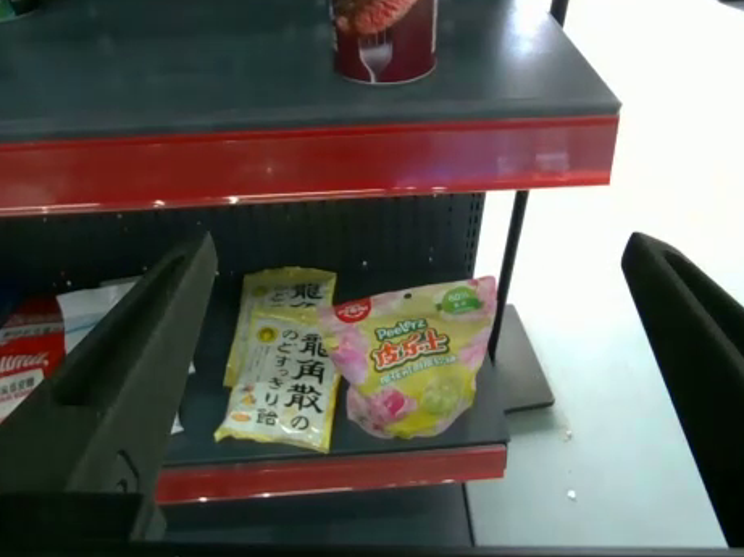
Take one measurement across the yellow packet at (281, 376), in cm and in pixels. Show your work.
Actual size ≈ 11.9 cm
Opposite edges: (240, 372), (336, 383)
Size in the image = √((336 - 240)² + (383 - 372)²) = 97 px
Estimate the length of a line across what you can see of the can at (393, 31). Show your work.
Actual size ≈ 6.1 cm
Opposite edges: (333, 31), (436, 31)
Size in the image = 436 - 333 = 103 px
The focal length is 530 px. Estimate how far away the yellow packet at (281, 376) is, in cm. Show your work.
Distance = focal length · actual size / size in the image = 530 · 11.9 / 97 = 65.0 cm
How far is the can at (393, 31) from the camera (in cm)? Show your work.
Distance = focal length · actual size / size in the image = 530 · 6.1 / 103 = 31.4 cm
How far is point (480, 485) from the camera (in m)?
1.153
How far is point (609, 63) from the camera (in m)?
2.433
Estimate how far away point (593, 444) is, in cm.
121.5
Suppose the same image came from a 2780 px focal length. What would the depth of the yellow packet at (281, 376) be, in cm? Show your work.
Distance = focal length · actual size / size in the image = 2780 · 11.9 / 97 = 341.1 cm
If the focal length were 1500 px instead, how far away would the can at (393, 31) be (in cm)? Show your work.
Distance = focal length · actual size / size in the image = 1500 · 6.1 / 103 = 88.8 cm
